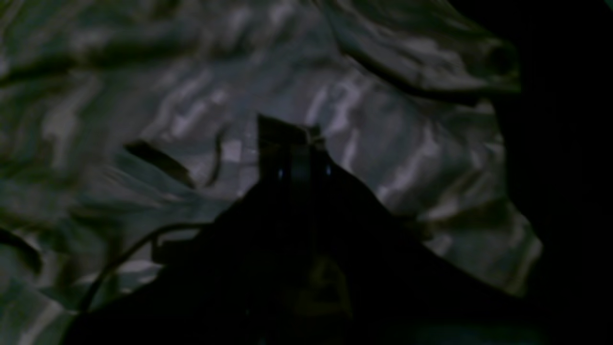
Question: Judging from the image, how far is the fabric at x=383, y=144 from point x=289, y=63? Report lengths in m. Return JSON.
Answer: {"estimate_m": 0.086}

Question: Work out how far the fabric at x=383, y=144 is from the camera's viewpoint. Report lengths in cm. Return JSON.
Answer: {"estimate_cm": 18.8}

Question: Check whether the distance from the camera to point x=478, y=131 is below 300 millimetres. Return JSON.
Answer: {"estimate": true}

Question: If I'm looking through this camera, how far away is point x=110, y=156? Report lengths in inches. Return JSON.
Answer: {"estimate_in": 5.6}

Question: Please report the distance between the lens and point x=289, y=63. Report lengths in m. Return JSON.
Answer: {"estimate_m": 0.179}

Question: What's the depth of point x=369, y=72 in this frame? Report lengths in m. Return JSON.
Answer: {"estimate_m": 0.190}

